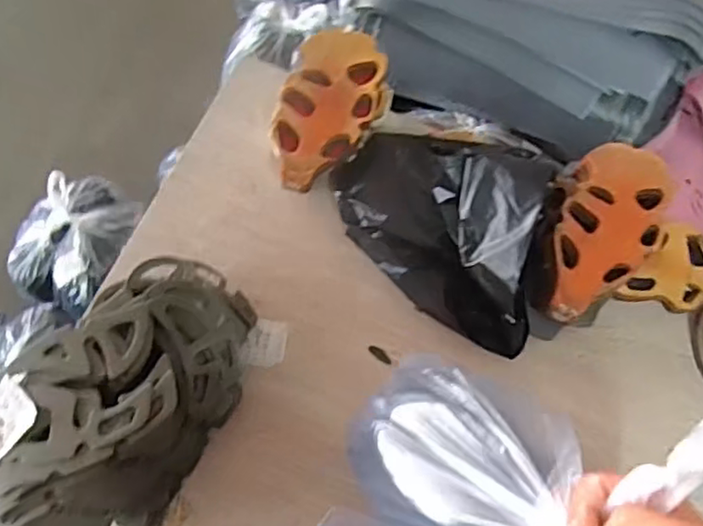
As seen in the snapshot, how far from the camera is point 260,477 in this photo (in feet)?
2.110

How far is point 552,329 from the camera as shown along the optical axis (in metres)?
0.697

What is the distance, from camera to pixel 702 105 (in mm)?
1534

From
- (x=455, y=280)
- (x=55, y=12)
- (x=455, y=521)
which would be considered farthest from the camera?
(x=55, y=12)

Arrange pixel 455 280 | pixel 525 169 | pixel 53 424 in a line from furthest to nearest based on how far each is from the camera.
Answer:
pixel 455 280
pixel 525 169
pixel 53 424

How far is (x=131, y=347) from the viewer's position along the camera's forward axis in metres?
0.518

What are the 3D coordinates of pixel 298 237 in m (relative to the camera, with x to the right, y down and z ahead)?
(-0.061, -0.029, 0.733)

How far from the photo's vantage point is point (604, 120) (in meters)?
1.333

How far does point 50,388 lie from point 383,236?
0.366 metres

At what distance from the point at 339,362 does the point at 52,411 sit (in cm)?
29.4

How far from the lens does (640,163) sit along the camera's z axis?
2.211ft

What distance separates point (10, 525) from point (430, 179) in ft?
1.647

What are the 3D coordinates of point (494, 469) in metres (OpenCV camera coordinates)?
(0.094, 0.136, 0.420)

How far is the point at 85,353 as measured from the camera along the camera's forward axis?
1.694 ft

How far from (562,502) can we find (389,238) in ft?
1.231

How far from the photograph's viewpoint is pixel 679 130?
4.741ft

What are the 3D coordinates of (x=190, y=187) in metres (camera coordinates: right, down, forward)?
(-0.188, -0.089, 0.747)

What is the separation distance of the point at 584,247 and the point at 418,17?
83.8cm

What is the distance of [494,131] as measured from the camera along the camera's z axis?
1430 mm

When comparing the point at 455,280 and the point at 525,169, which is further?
the point at 455,280

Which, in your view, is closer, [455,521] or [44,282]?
[455,521]

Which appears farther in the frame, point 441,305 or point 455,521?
point 441,305

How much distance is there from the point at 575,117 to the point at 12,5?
1.483 m
